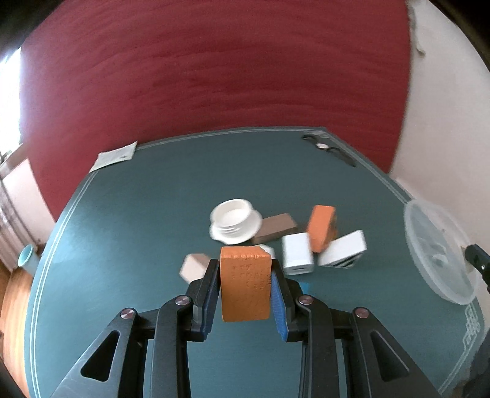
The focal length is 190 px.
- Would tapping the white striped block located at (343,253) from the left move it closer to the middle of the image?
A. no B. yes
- A.
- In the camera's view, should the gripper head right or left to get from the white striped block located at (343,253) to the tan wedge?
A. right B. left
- B.
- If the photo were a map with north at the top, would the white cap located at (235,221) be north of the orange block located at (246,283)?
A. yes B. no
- A.
